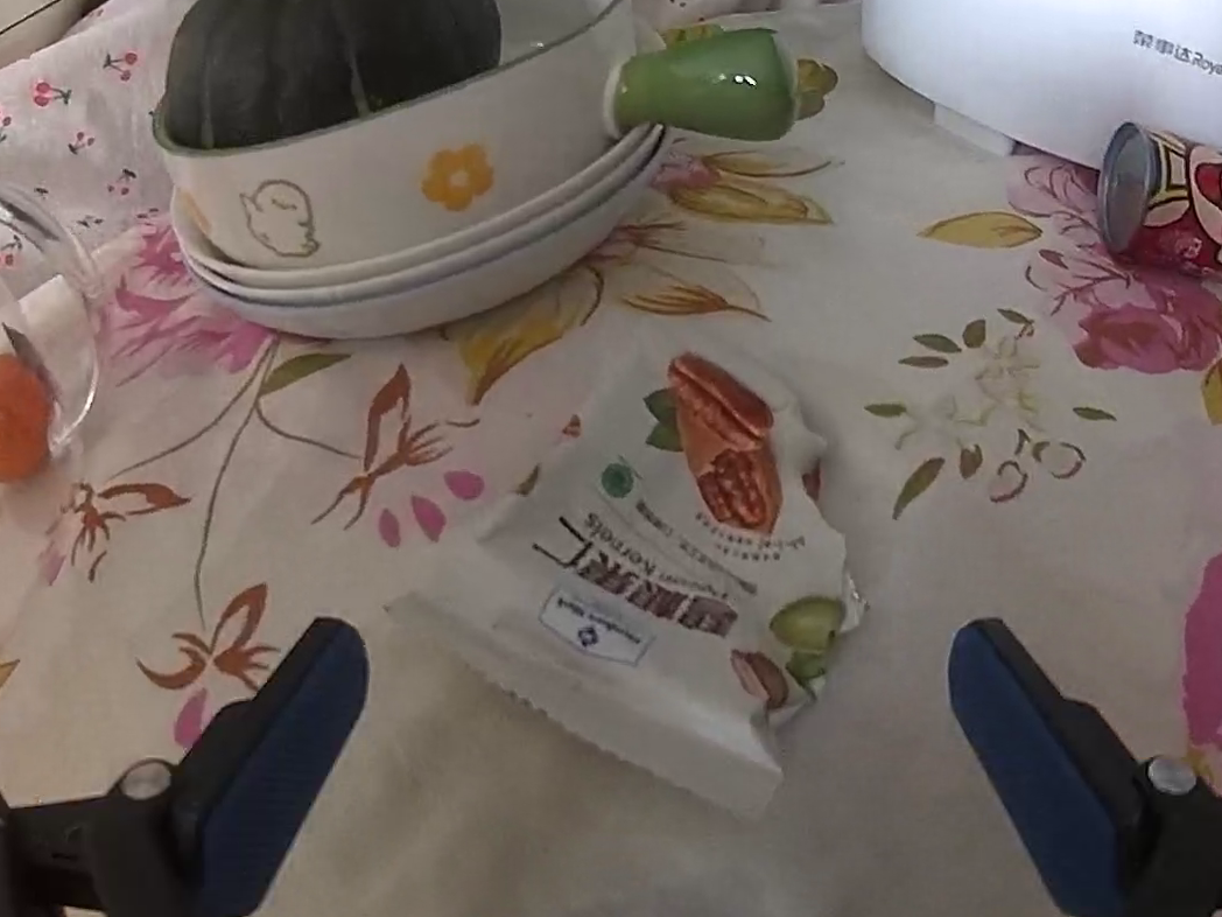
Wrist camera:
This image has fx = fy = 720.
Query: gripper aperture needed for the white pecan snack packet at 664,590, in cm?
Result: Around 6.8 centimetres across.
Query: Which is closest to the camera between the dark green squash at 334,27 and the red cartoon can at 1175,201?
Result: The dark green squash, by the look of it.
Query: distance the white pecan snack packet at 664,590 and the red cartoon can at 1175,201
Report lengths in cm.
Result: About 21.9 centimetres.
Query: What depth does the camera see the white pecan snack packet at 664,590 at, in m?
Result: About 0.136 metres from the camera.
